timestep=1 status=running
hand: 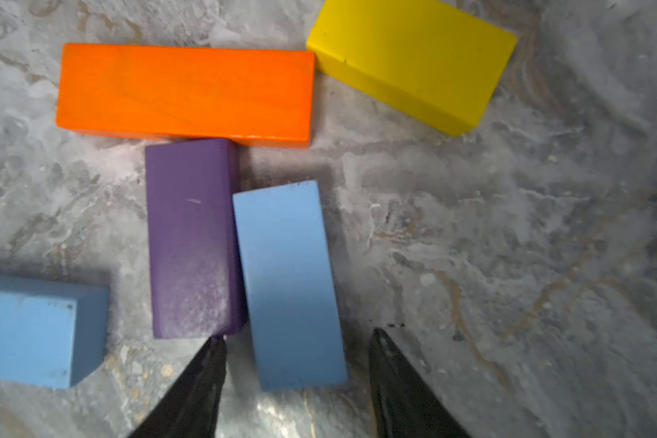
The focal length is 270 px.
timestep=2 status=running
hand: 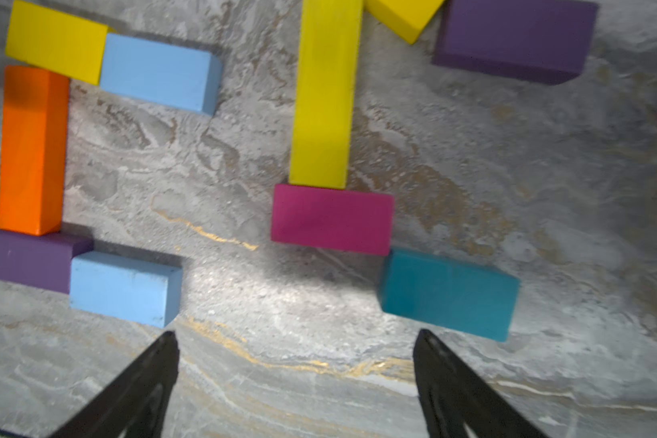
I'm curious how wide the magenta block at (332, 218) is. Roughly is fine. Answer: 3 cm
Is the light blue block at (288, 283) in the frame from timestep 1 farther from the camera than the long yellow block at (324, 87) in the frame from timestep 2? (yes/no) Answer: no
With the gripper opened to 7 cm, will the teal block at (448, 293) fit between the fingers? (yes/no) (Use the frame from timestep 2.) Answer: yes
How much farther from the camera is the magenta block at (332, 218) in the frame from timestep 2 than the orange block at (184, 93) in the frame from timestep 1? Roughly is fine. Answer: 4 cm
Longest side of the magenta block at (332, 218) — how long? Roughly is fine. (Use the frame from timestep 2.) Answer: 6 cm
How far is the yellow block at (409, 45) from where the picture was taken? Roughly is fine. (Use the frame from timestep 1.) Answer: 9 cm
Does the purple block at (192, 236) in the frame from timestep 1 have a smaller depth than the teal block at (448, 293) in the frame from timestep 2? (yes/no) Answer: yes
